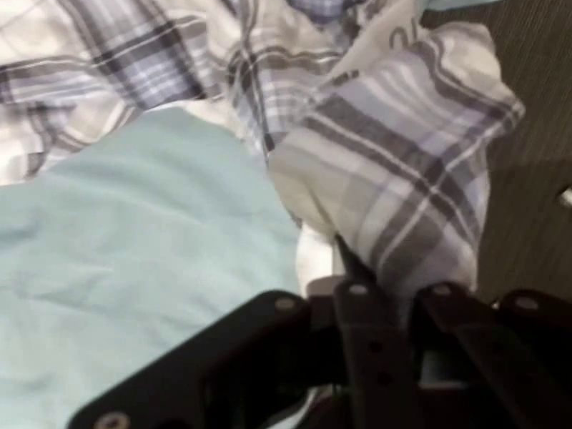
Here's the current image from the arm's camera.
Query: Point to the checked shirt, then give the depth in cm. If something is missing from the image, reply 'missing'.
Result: x=400, y=168, 14.6 cm
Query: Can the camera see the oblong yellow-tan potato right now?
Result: No.
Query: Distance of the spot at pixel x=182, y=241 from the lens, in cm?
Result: 45.3 cm.
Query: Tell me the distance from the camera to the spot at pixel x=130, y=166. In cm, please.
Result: 42.5 cm.
